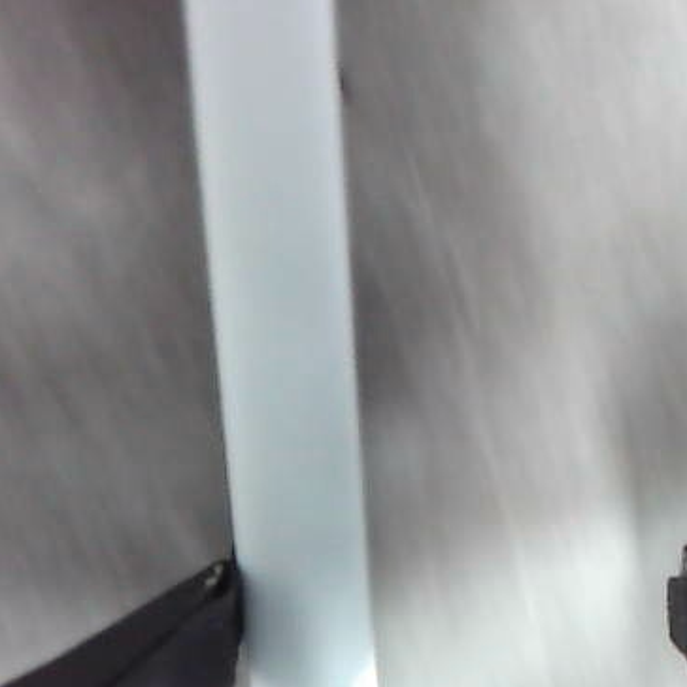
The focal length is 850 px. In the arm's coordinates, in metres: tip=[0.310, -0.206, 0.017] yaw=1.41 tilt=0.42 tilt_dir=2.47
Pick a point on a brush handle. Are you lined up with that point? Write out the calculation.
Brush handle: at (284, 385)
Going straight down, the gripper lands at: (452, 569)
Error right in the picture ~ -0.026 m
Error up in the picture ~ 0.030 m
Picture right, in the arm's axes = (cos(yaw), sin(yaw)) = (cos(1.41), sin(1.41)) = (0.160, 0.987)
Picture up, in the arm's axes = (-sin(yaw), cos(yaw)) = (-0.987, 0.160)
Move = error right * picture right + error up * picture up = -0.026 * (0.160, 0.987) + 0.030 * (-0.987, 0.160) = (-0.034, -0.021) m
Target = tip + move = (0.310, -0.206) + (-0.034, -0.021) = (0.276, -0.227) m
Distance to move = sqrt((-0.034)**2 + (-0.021)**2) = 0.040 m
Lined up (within 0.02 m)? 0.040 >= 0.02, so no
